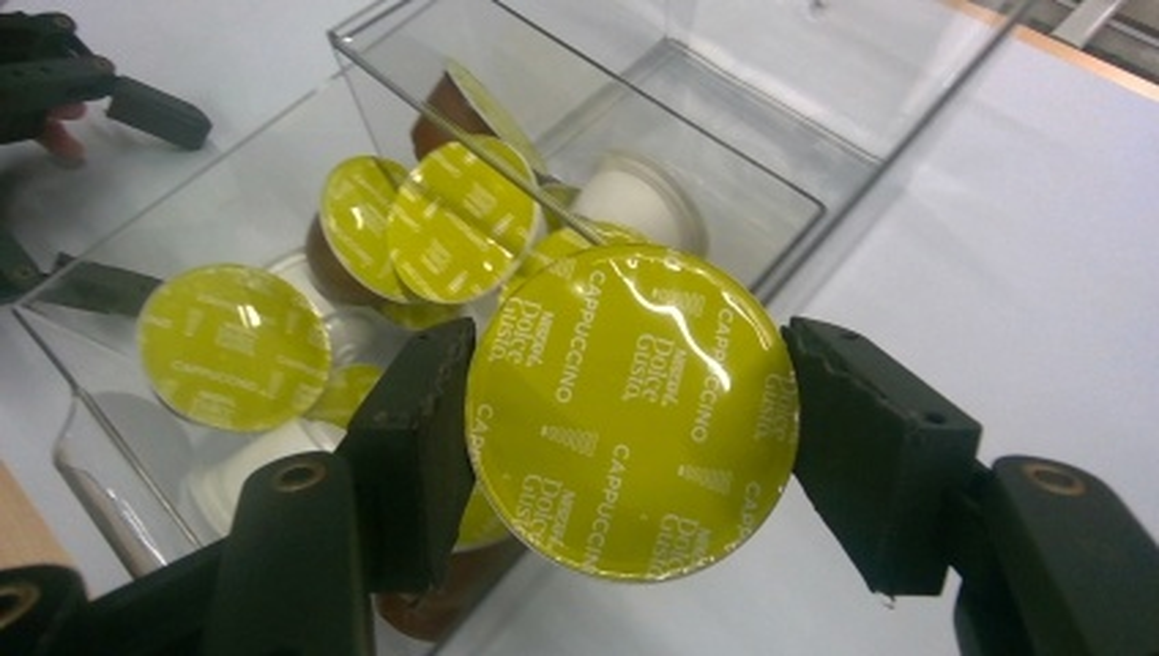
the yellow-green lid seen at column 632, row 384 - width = 4.8 cm
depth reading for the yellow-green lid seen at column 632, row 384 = 8.6 cm
